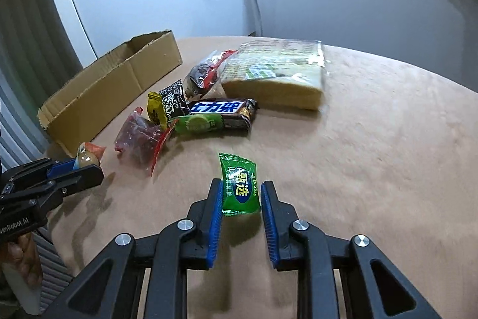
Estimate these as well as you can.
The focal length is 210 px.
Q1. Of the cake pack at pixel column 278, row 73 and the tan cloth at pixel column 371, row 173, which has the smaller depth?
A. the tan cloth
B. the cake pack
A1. A

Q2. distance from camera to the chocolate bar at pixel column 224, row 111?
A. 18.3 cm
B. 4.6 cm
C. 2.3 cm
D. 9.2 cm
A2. A

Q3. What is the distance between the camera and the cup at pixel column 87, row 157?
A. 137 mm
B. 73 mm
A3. A

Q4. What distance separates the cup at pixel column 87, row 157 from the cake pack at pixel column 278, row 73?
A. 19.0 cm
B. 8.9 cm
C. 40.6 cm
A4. A

